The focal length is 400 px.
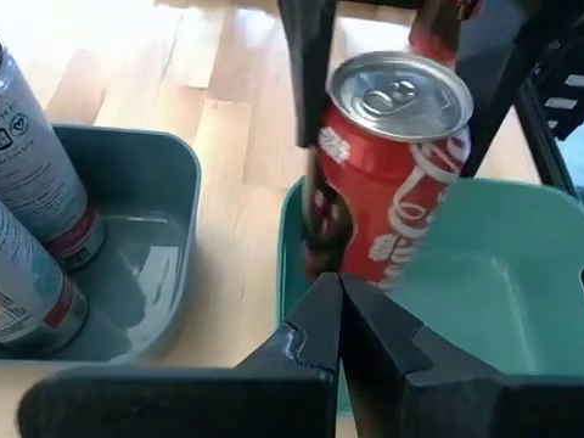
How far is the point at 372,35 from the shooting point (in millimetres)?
469

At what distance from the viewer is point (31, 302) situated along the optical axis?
0.196 meters

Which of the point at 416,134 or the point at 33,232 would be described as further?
the point at 33,232

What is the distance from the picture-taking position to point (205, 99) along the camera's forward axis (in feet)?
1.261

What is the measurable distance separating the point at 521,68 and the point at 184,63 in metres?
0.341

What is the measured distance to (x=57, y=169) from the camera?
212 mm

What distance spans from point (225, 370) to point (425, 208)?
127 millimetres

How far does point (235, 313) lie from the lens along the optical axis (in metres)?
0.277

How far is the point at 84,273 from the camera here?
0.277 metres

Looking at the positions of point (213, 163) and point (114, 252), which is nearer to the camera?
point (114, 252)

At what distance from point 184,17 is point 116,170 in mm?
265

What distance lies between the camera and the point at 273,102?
0.392m

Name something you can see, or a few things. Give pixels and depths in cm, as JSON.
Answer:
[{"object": "red soda can", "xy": [391, 158], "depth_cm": 13.6}]

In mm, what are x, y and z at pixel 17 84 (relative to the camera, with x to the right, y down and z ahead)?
(-120, -59, 171)

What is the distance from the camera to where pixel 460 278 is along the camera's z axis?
31.2cm

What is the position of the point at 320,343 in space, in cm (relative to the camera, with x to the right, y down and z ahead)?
(0.5, 2.1, 6.5)

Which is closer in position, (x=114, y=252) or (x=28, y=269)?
(x=28, y=269)

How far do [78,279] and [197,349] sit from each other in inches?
3.89
